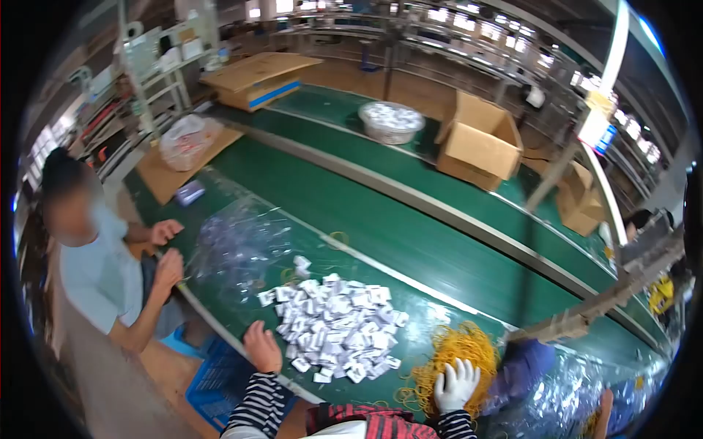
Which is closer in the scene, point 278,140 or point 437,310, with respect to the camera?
point 437,310

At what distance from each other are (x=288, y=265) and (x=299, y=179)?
1.161 ft

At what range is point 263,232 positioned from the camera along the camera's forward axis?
630mm

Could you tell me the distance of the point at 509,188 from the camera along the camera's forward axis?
2.895 feet

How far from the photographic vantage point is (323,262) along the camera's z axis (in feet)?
1.998

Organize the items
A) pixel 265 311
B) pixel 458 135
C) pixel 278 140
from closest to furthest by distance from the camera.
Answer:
pixel 265 311
pixel 458 135
pixel 278 140

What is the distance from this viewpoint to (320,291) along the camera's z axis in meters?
0.531

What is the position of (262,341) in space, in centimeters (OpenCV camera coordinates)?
(-22.3, 28.1, 42.8)

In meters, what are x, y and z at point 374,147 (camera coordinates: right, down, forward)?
(0.075, -0.351, 1.054)

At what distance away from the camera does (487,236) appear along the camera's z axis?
65.0 cm

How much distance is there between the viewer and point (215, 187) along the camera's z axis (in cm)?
74.5

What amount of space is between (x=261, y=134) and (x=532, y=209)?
1.245 metres

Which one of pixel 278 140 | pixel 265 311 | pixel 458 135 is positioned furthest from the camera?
pixel 278 140

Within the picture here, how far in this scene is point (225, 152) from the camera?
3.000 ft

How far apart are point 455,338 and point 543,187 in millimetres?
684

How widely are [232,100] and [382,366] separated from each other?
1.417 metres

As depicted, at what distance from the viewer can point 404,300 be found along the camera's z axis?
558 millimetres

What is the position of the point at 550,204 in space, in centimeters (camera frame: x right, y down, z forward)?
(105.2, -8.4, 90.1)

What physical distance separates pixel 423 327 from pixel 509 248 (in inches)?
15.97

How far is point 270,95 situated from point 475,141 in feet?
3.750

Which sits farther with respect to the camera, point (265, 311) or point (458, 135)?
point (458, 135)

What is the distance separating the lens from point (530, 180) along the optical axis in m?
0.892
